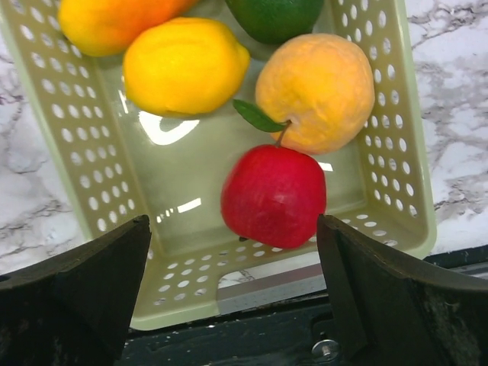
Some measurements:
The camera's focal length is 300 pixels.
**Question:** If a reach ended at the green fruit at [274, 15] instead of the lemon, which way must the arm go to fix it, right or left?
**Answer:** left

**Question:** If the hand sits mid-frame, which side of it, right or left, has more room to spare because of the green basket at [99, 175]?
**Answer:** right

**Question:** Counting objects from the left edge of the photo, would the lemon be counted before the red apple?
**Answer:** yes

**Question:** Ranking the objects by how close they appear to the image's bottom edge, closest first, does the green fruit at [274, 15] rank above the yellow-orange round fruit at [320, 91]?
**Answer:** no

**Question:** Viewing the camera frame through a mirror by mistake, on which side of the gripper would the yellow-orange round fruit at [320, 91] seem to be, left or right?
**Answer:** left

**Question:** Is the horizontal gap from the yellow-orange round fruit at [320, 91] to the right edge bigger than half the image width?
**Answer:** no

